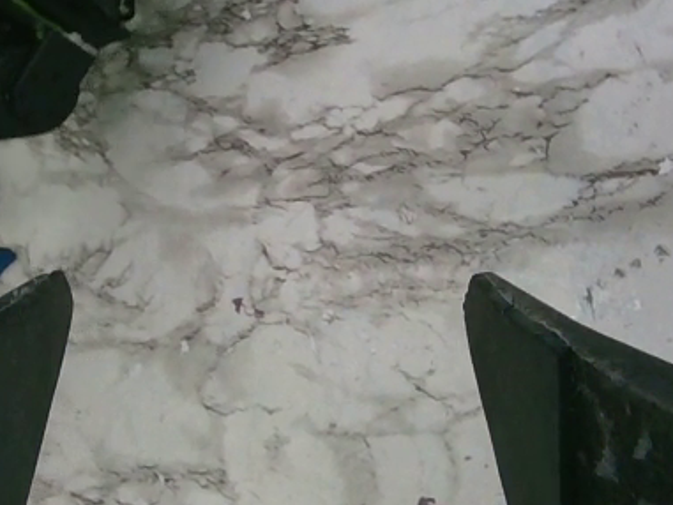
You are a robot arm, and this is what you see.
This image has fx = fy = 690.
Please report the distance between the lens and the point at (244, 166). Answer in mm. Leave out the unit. 428
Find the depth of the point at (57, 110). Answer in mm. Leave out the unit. 408
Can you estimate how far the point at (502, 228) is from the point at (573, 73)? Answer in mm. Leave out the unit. 83
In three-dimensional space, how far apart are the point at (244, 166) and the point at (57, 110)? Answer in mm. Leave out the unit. 120
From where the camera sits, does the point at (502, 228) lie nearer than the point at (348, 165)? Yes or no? Yes
